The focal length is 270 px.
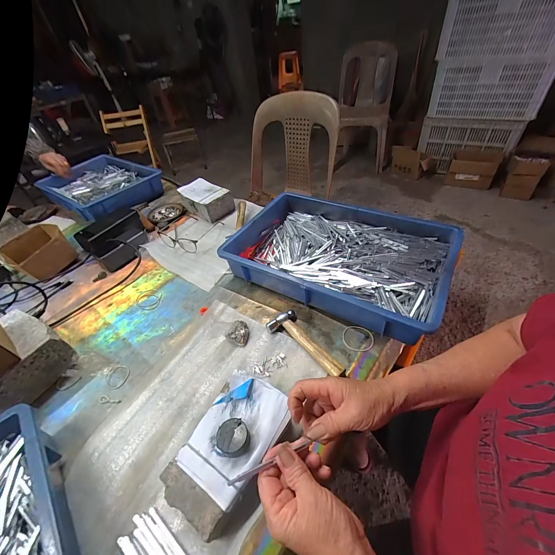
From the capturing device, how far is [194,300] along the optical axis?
574 mm

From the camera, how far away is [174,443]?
370 mm

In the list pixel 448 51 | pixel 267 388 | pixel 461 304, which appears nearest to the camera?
pixel 267 388

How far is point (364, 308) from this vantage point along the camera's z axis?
42.7 cm

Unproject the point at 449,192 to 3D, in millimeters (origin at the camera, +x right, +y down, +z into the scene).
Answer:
(1000, -494, 1549)

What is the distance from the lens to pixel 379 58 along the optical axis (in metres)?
1.405

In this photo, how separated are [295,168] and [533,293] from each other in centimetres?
105.1

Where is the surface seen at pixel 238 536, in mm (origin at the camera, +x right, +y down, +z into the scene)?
(-44, 292, 300)

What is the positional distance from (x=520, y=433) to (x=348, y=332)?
0.282 metres

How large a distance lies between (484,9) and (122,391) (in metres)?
1.795

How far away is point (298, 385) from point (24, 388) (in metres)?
0.441

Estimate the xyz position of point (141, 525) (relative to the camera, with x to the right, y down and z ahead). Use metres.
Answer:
(-0.158, 0.290, 0.311)

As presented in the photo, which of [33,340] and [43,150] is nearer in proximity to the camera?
[33,340]

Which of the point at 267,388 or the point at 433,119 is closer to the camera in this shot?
the point at 267,388

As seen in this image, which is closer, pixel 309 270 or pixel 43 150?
pixel 309 270

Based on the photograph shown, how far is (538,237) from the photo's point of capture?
3.913ft

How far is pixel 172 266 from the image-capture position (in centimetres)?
64.3

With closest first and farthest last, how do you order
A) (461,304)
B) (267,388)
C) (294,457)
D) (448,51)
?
(294,457)
(267,388)
(461,304)
(448,51)

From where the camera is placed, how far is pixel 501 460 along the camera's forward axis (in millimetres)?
206

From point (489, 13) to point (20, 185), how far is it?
2.746 metres

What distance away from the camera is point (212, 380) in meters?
0.433

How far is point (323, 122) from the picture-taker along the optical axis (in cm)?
91.1

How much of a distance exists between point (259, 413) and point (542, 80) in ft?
5.757
